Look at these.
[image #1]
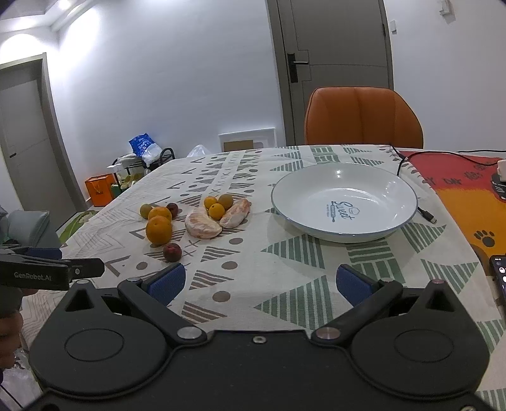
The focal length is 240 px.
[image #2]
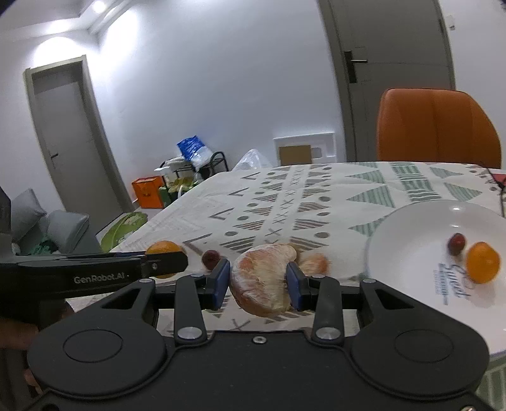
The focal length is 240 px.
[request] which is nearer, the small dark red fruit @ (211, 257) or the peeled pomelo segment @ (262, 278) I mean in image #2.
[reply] the peeled pomelo segment
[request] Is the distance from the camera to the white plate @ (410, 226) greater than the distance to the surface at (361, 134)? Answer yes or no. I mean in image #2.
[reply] no
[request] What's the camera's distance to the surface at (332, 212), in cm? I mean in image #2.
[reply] 33.2 cm
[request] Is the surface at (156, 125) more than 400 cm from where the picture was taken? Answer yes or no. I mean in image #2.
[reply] no
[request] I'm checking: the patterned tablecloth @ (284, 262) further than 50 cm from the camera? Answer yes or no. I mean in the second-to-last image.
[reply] no
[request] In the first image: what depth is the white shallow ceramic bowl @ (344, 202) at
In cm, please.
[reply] 34.7 cm
